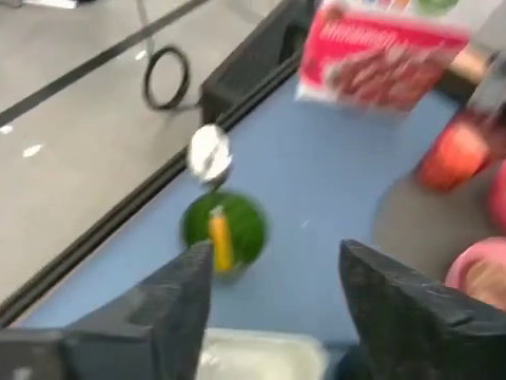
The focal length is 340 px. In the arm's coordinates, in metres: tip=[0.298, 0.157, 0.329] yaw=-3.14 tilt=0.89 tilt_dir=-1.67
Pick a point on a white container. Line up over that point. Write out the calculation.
White container: pixel (244, 355)
Where the gripper would land: (229, 352)
Error right in the image: about 0.016 m
Error up in the image: about -0.003 m
Image right, in the arm's axes = (cos(yaw), sin(yaw)) = (cos(-3.14), sin(-3.14)) = (-1.000, -0.002)
Image up, in the arm's axes = (-sin(yaw), cos(yaw)) = (0.002, -1.000)
Move = error right * image right + error up * image up = 0.016 * (-1.000, -0.002) + (-0.003) * (0.002, -1.000) = (-0.016, 0.003) m
Target = tip + move = (0.298, 0.157) + (-0.016, 0.003) = (0.282, 0.160) m
Distance to move = sqrt((-0.016)^2 + 0.003^2) = 0.016 m
Already lined up (within 0.02 m)? 0.016 < 0.02, so yes
